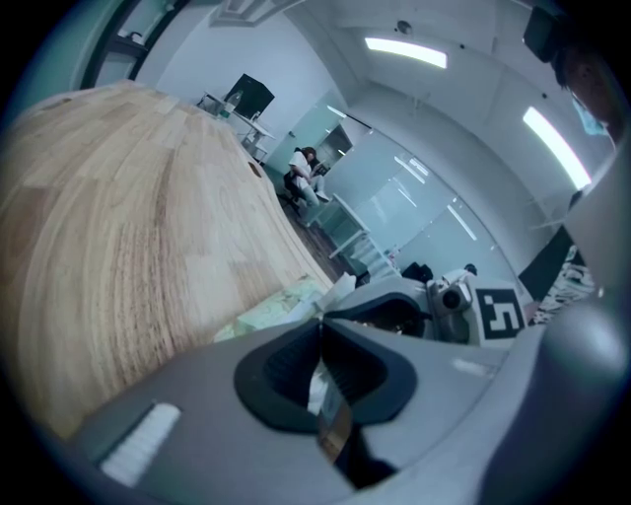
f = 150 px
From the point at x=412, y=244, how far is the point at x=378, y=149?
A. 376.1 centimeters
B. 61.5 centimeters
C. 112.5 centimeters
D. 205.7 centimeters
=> D.
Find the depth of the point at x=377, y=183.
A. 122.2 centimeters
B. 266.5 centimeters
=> B.
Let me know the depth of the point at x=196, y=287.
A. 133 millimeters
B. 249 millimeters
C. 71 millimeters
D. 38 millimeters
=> A.
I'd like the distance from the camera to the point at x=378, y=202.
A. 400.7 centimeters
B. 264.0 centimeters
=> B.
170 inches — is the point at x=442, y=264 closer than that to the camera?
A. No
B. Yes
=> B.
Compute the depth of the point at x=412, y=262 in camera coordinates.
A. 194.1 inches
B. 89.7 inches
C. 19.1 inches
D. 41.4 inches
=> B.
